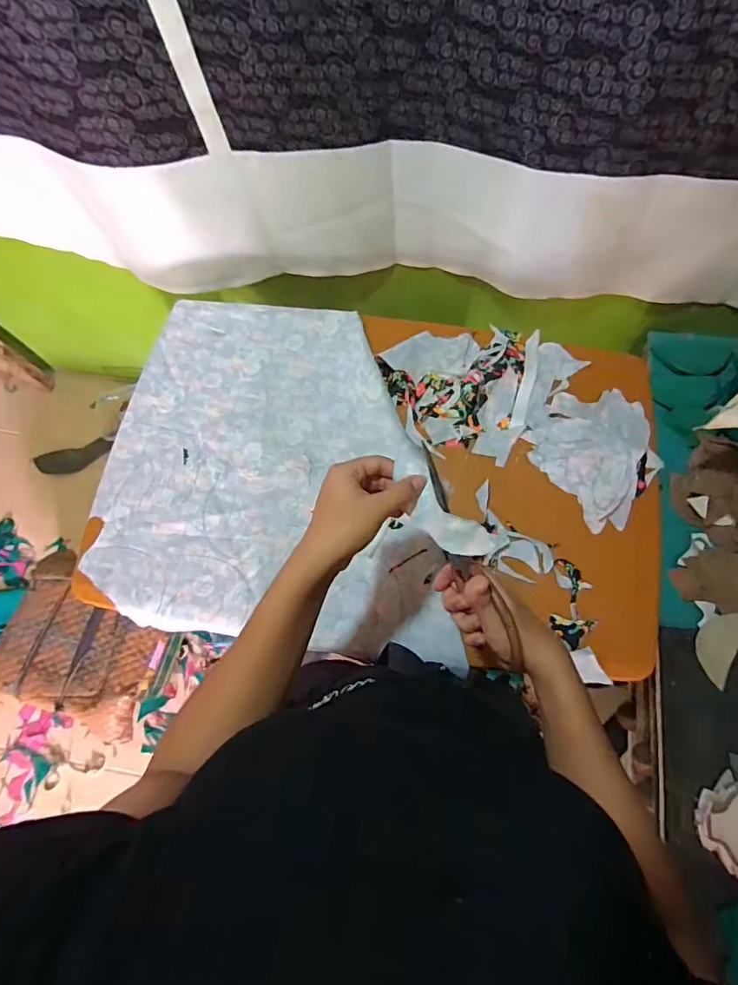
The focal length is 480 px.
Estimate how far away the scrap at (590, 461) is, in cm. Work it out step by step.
Endpoints: (554, 396), (640, 494)
Actual span ≈ 18.1 cm
Apparent span = √((640 − 554)² + (494 − 396)²) = 130 px
Depth = focal length × actual span / apparent span = 480 × 18.1 / 130 = 66.8 cm
